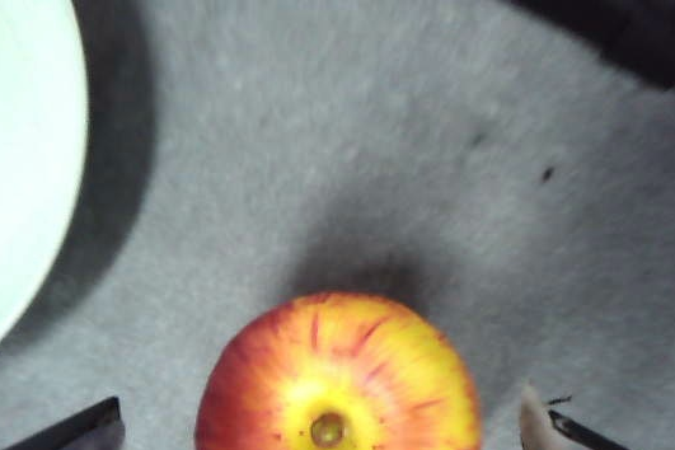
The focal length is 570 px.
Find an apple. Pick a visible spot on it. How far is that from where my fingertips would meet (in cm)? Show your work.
Where the fingertips would meet: pixel (327, 413), depth: about 13.4 cm
Apple: pixel (338, 429), depth: about 13.1 cm
Ahead = object depth - fingertip depth = 13.1 - 13.4 = -0.3 cm
Right of the fingertips: about 0.3 cm
Down from the fingertips: about 0.3 cm
Distance = sqrt(ahead^2 + right^2 + down^2) = sqrt((-0.3)^2 + 0.3^2 + 0.3^2) = 0.5 cm
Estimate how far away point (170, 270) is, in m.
0.194
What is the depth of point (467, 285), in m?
0.187
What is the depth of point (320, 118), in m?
0.190
